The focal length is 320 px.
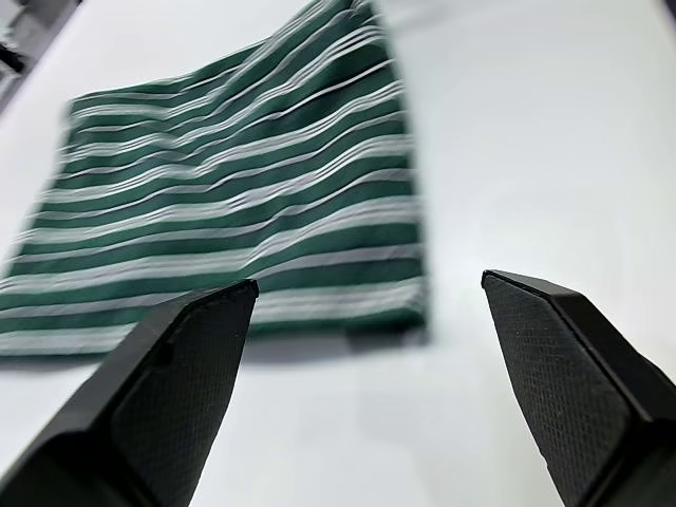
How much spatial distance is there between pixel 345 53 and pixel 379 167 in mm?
94

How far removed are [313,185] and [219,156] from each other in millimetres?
91

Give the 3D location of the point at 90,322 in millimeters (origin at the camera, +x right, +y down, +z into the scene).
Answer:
(-166, 33, 205)

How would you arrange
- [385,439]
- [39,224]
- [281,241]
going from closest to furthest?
[385,439] < [281,241] < [39,224]

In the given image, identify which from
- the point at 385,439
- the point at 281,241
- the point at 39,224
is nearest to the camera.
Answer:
the point at 385,439

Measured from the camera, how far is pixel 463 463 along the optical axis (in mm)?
115

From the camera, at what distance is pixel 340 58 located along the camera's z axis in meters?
0.207

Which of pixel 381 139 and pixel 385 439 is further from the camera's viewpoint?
pixel 381 139

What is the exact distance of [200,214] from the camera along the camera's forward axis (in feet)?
0.700

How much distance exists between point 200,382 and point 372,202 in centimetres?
11.9

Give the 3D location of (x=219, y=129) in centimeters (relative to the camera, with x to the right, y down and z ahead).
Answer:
(-10.0, -10.9, 24.6)

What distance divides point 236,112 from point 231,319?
21.4 cm

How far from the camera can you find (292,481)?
0.128 metres

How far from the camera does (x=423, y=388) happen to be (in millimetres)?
130

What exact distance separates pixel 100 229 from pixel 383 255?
227 millimetres

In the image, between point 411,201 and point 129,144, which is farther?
point 129,144

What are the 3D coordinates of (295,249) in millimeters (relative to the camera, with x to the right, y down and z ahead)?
(-28, -11, 167)

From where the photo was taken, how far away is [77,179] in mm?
284

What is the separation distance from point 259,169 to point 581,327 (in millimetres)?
196

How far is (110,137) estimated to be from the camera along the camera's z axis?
29.3cm

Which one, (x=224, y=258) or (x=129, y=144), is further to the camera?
(x=129, y=144)

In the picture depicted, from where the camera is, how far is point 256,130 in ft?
0.737

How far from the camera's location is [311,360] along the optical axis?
0.476 ft
